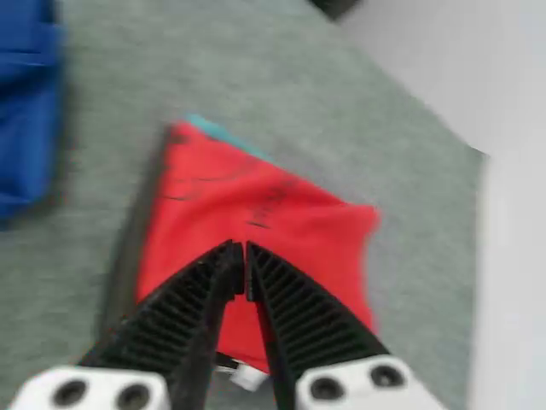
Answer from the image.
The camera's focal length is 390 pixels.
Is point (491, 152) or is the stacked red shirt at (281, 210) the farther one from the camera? Point (491, 152)
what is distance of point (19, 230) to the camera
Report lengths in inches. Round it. Around 9 in
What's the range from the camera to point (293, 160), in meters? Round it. Around 0.36 m
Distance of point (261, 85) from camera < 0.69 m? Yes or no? Yes
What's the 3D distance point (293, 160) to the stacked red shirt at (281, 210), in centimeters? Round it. Around 9 cm
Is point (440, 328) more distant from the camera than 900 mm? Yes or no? No
